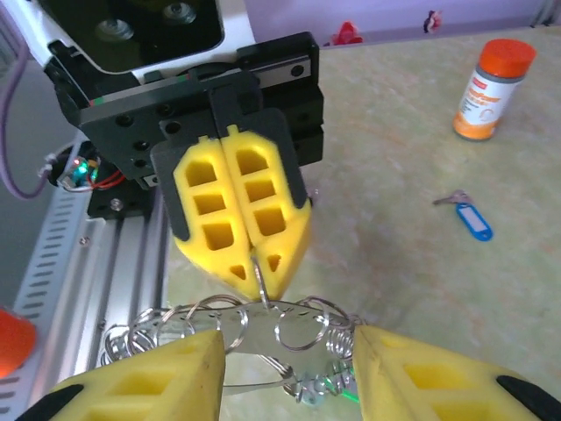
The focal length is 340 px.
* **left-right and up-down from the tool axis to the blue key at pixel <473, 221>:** 8 in right, 3 in down
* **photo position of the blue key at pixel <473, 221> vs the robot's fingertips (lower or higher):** higher
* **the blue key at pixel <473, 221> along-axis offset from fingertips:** 10 in
